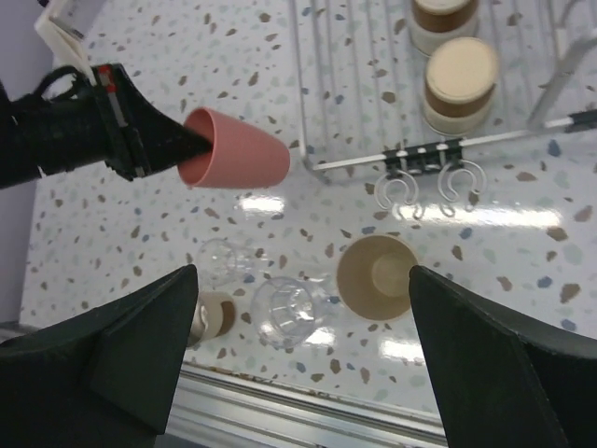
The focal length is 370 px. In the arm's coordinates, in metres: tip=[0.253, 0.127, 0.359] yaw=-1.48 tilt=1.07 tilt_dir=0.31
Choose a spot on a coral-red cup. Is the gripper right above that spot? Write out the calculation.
Coral-red cup: at (247, 158)
Going straight down, the gripper lands at: (403, 281)
Offset right in the picture ≈ -0.125 m
Offset up in the picture ≈ 0.119 m
Picture right, in the arm's axes = (cos(yaw), sin(yaw)) = (cos(-1.48), sin(-1.48)) = (0.091, -0.996)
Picture up, in the arm's axes = (-sin(yaw), cos(yaw)) = (0.996, 0.091)
Move = offset right × picture right + offset up × picture up = -0.125 × (0.091, -0.996) + 0.119 × (0.996, 0.091) = (0.107, 0.135) m
New position = tip + move = (0.253, 0.127) + (0.107, 0.135) = (0.360, 0.262) m
Length of the move = √(0.107² + 0.135²) = 0.172 m
Lined up (within 0.02 m)? 0.172 ≥ 0.02, so no
